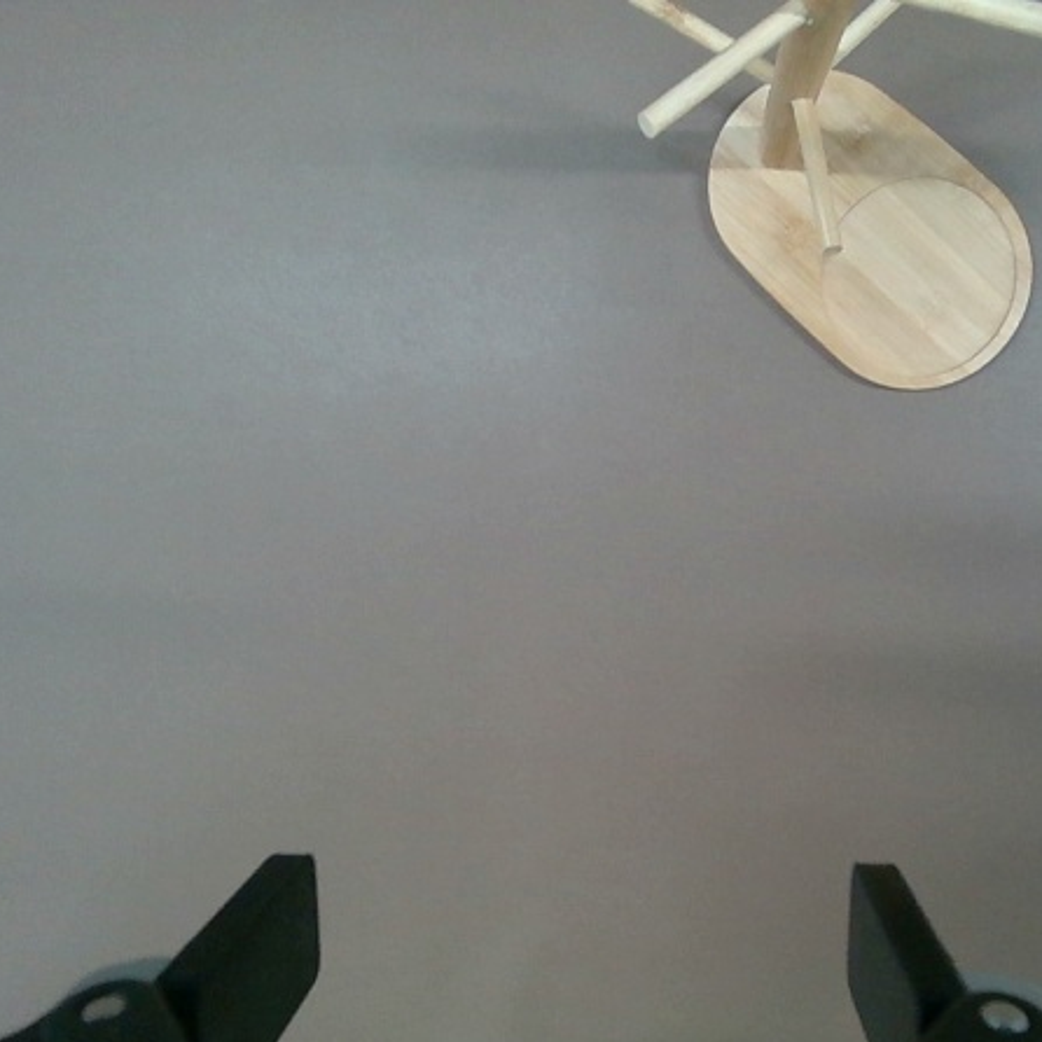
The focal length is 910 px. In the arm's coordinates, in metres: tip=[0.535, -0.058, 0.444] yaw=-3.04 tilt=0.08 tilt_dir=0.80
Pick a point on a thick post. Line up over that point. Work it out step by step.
Thick post: at (804, 59)
Going straight down, the gripper lands at: (670, 568)
Error right in the picture ~ 0.068 m
Error up in the picture ~ 0.245 m
Picture right, in the arm's axes = (cos(yaw), sin(yaw)) = (cos(-3.04), sin(-3.04)) = (-0.995, -0.101)
Picture up, in the arm's axes = (-sin(yaw), cos(yaw)) = (0.101, -0.995)
Move = error right * picture right + error up * picture up = 0.068 * (-0.995, -0.101) + 0.245 * (0.101, -0.995) = (-0.043, -0.251) m
Target = tip + move = (0.535, -0.058) + (-0.043, -0.251) = (0.492, -0.309) m
Distance to move = sqrt((-0.043)**2 + (-0.251)**2) = 0.255 m
Already lined up (within 0.02 m)? 0.255 >= 0.02, so no
